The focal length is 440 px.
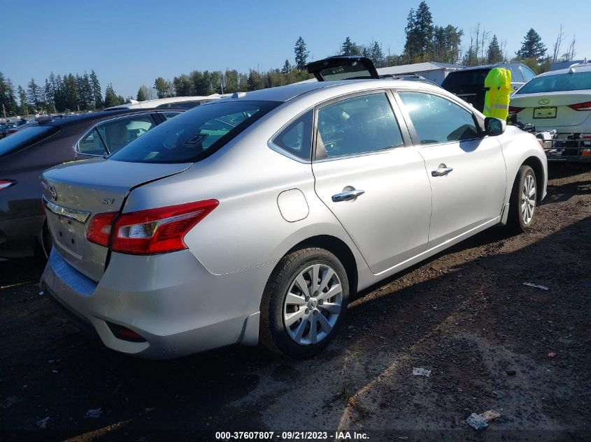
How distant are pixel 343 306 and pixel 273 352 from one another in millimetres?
574

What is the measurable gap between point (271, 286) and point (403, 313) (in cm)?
129

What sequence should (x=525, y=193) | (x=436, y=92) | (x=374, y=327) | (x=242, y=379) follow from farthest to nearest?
1. (x=525, y=193)
2. (x=436, y=92)
3. (x=374, y=327)
4. (x=242, y=379)

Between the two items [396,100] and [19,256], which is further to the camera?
[19,256]

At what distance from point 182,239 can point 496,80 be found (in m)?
7.27

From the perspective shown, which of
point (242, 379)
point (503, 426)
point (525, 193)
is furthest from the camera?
point (525, 193)

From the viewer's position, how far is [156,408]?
8.13 ft

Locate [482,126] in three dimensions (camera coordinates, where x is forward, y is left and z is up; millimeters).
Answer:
(4227, -1790, 912)

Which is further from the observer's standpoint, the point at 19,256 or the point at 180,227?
the point at 19,256

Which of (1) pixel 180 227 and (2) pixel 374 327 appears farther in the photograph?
(2) pixel 374 327

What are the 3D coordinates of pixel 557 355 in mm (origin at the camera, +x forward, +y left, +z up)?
(2674, -1591, -819)

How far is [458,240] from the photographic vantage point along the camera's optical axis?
12.7ft

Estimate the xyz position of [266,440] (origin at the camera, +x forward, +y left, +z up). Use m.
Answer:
(2.20, 0.15, -1.10)

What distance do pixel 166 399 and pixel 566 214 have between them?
509 cm

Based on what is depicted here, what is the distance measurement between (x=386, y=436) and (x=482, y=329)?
1.25m

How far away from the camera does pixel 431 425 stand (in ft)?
7.25

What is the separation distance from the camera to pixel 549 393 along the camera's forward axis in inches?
93.2

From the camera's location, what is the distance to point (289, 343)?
8.84 ft

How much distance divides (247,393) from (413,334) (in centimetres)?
121

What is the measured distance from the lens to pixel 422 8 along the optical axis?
79750 millimetres

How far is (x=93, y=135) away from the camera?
480 cm

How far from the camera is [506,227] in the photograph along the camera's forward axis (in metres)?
4.71

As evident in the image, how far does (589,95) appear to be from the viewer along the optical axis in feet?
21.1
